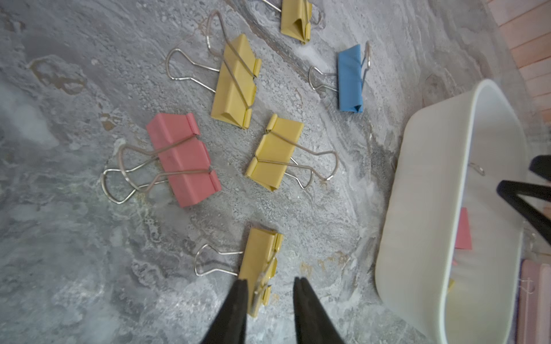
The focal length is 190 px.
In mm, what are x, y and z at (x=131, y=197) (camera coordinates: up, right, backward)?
(-11, -81, -112)

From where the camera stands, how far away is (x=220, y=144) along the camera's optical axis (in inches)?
5.34

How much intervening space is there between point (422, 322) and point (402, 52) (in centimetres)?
26.1

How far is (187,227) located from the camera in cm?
12.6

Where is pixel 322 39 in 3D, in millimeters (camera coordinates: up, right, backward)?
(117, 48, -176)

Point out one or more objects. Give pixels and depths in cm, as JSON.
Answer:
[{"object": "binder clips", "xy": [182, 161], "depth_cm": 11.0}, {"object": "storage box", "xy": [424, 194], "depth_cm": 17.8}]

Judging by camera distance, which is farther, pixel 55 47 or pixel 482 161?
pixel 482 161

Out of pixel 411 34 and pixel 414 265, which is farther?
pixel 411 34

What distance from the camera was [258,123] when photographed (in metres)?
0.148

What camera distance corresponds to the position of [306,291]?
0.079m

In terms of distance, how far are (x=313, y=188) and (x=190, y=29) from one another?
143mm

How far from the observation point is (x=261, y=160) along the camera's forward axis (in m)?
0.138

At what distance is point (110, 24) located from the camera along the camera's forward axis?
108 millimetres

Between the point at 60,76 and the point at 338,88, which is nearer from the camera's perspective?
the point at 60,76

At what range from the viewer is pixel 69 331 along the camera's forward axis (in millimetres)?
100

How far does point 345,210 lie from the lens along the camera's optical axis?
18.9 cm

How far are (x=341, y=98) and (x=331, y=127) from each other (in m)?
0.026
